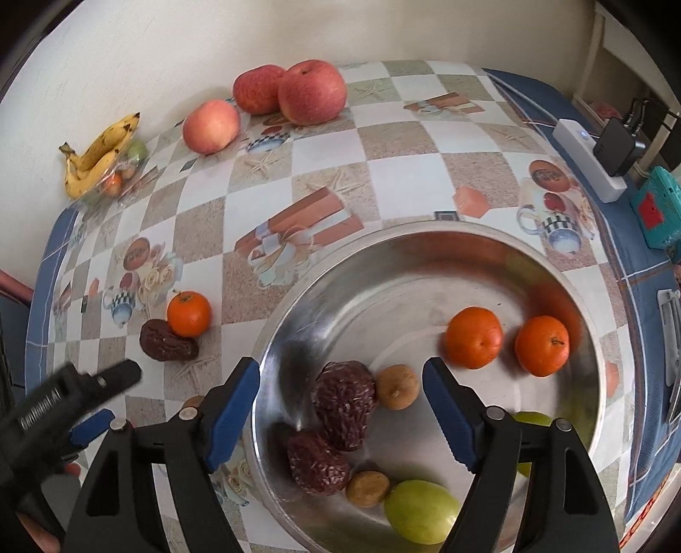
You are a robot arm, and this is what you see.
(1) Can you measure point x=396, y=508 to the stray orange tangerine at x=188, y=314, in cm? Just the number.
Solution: 17.5
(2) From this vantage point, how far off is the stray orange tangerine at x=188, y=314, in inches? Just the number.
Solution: 6.2
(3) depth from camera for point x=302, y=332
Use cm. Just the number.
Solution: 15.0
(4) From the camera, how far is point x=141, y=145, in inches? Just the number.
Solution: 11.2
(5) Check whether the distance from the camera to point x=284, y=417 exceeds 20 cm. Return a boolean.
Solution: False
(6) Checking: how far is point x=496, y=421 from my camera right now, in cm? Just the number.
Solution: 6.5
